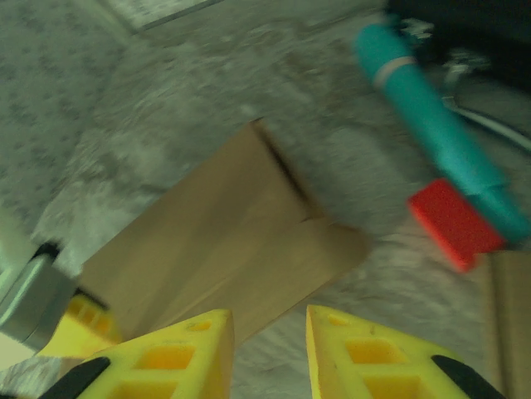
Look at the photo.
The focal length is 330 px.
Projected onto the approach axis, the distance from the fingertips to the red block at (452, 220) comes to 0.124 m.
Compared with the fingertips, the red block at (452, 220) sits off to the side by 0.127 m right.
